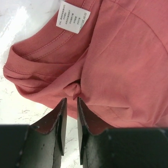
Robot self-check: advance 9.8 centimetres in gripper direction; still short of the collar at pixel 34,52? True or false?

false

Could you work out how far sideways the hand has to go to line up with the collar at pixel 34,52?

About 4.4 centimetres left, I think.

